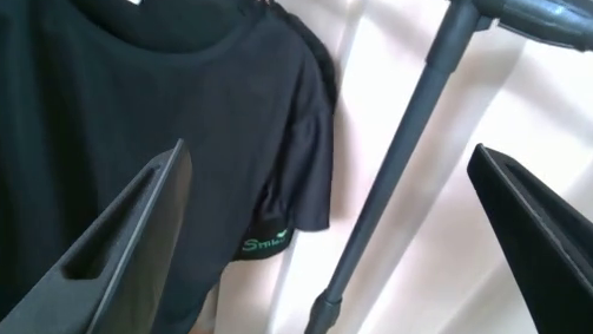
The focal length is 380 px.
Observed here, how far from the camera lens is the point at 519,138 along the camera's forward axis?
1.328 ft

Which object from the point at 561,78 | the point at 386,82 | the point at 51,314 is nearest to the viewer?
the point at 51,314

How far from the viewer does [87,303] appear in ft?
0.257

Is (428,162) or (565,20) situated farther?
(428,162)

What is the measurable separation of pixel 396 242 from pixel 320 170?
0.537ft

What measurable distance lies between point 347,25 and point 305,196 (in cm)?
22.6

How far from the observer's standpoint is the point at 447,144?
44.5 centimetres

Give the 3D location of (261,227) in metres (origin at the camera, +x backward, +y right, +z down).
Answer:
(-0.643, -0.059, 0.102)

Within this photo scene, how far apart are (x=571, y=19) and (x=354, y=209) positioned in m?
0.434

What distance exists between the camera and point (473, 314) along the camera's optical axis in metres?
0.564

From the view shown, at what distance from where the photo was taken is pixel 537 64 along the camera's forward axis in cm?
35.7

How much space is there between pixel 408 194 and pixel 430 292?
0.193 m

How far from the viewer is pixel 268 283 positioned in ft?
2.772

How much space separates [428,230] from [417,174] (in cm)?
8.1

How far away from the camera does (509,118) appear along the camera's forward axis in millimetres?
394

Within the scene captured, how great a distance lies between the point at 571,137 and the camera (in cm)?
38.6

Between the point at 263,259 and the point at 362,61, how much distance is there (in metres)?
0.420

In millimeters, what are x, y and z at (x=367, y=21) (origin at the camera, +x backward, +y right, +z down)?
(-453, 84, -172)

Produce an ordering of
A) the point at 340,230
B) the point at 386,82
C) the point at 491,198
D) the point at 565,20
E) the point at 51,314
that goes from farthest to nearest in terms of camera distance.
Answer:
the point at 340,230
the point at 386,82
the point at 565,20
the point at 491,198
the point at 51,314

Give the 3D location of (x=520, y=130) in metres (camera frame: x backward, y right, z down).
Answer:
(-0.399, 0.239, -0.039)

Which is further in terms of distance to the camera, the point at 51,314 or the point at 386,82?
the point at 386,82

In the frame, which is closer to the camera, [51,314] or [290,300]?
[51,314]

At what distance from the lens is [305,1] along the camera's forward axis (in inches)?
19.75
